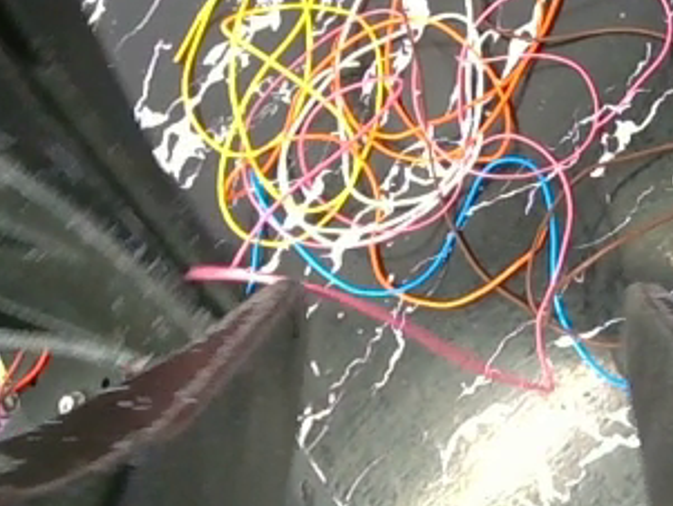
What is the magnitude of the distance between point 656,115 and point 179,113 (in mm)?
266

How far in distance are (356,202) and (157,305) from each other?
0.842 ft

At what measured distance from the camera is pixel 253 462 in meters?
0.12

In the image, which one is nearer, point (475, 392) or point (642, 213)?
point (642, 213)

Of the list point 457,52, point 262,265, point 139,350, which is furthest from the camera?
point 262,265

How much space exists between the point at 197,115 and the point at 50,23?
0.34 metres

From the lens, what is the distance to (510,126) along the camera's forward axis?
0.37m

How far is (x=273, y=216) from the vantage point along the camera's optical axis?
17.12 inches

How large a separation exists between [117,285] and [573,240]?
0.23 metres

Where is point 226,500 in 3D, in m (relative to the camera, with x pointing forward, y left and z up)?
(0.104, 0.012, -0.028)

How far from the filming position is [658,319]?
4.64 inches

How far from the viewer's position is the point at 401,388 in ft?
1.23

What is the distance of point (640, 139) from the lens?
12.98 inches

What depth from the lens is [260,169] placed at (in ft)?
1.46

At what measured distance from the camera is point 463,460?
1.153 ft

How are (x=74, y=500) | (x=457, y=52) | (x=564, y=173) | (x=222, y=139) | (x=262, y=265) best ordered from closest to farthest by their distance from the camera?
(x=74, y=500) → (x=564, y=173) → (x=457, y=52) → (x=262, y=265) → (x=222, y=139)

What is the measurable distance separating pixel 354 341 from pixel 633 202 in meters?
0.14

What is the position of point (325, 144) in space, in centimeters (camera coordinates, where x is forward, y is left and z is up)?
(42.4, 0.5, 5.2)

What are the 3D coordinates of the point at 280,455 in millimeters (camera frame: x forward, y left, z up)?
(129, 7, -28)

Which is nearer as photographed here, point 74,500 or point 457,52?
point 74,500

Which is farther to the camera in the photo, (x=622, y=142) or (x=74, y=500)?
(x=622, y=142)

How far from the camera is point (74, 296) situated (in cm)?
15.9

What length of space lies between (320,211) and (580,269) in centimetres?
13.4
